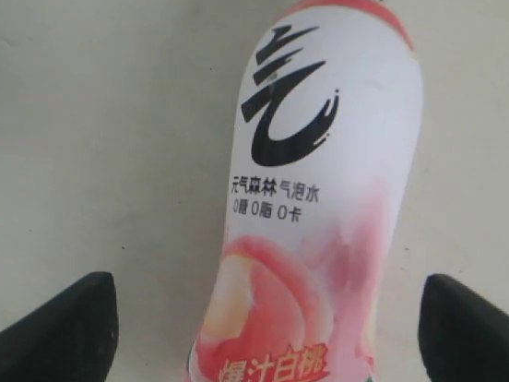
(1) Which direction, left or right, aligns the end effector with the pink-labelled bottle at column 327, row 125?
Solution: right
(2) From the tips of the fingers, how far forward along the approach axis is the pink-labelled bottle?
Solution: roughly 3.3 centimeters
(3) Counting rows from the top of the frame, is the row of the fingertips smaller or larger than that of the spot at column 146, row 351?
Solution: smaller
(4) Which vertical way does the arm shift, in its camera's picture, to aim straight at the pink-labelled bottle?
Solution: up
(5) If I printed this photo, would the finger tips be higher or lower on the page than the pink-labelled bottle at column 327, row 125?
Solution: lower
